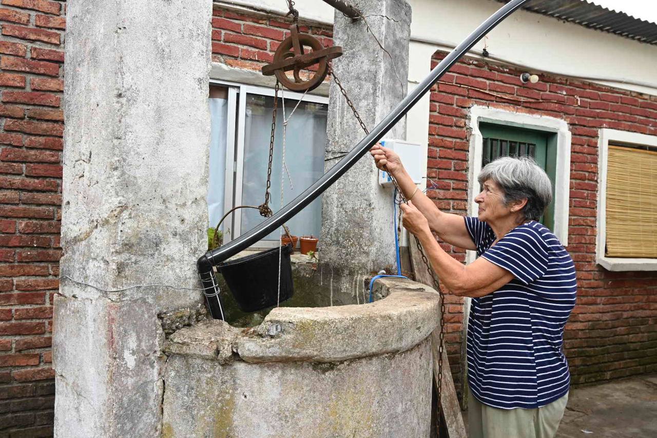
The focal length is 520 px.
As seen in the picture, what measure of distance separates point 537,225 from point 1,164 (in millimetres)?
3367

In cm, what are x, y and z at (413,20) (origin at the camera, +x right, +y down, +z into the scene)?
(77, -180, 477)

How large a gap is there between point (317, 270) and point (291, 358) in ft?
5.07

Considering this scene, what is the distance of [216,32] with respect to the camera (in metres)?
4.09

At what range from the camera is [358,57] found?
334 cm

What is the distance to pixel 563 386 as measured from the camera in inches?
93.4

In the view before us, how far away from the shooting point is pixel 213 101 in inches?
170

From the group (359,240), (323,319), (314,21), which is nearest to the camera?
(323,319)

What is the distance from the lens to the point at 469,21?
5.02 meters

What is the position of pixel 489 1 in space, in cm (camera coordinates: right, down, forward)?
(154, -208, 502)

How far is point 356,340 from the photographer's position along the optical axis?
2.04 meters

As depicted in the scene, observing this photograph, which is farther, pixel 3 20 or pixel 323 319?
pixel 3 20

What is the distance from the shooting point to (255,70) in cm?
425

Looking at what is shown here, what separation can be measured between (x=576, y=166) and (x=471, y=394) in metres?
3.95

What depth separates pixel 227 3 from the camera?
13.4ft

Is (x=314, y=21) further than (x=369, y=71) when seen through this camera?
Yes

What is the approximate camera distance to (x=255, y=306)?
2326 millimetres

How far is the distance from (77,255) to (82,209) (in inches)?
7.5

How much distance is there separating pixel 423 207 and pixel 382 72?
3.02 feet

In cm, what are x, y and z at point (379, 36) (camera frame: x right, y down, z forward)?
(31, -114, 326)

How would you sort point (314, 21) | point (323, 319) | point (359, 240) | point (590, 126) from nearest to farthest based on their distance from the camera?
point (323, 319), point (359, 240), point (314, 21), point (590, 126)

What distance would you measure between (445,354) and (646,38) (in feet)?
15.1

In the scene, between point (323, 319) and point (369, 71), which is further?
point (369, 71)
